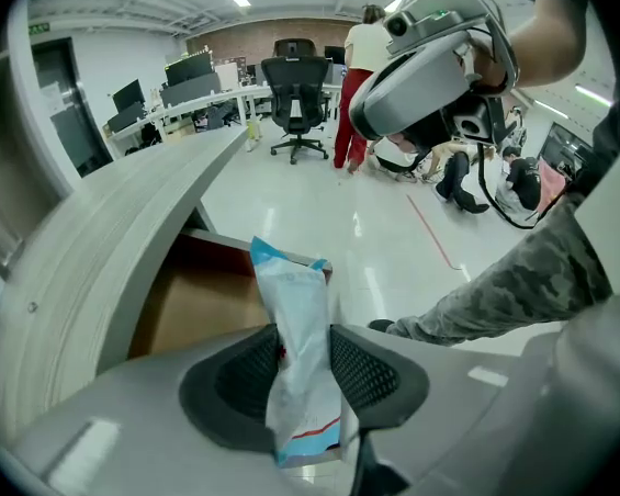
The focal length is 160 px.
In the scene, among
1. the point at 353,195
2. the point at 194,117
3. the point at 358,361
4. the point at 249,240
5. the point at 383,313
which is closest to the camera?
the point at 358,361

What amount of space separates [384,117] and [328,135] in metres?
2.828

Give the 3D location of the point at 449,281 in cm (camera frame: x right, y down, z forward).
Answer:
(86.9, 21.3, 84.9)

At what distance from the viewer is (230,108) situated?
1881mm

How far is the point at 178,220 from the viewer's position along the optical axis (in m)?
0.060

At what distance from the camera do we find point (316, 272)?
11.6cm

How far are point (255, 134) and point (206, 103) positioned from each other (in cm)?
87.3

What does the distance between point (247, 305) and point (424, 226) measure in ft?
4.476

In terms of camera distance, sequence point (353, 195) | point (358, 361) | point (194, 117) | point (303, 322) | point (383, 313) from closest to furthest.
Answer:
point (358, 361) → point (303, 322) → point (383, 313) → point (353, 195) → point (194, 117)

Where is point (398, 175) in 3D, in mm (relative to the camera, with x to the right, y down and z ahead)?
(898, -728, 1463)

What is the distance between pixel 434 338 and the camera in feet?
1.343

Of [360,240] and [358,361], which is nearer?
[358,361]

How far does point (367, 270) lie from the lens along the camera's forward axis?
0.890 meters

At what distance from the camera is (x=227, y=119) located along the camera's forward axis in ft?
6.549

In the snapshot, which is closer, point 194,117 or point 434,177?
point 434,177

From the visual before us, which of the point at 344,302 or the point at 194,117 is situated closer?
the point at 344,302

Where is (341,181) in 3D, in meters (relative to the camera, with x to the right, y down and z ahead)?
(0.296, -0.612, 1.442)

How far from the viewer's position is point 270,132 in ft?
7.936

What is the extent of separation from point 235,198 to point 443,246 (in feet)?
5.410

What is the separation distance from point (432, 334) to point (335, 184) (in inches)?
51.37

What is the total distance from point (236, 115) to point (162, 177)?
10.254ft

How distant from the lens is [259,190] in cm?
131.7

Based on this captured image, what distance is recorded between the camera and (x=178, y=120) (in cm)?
155.9
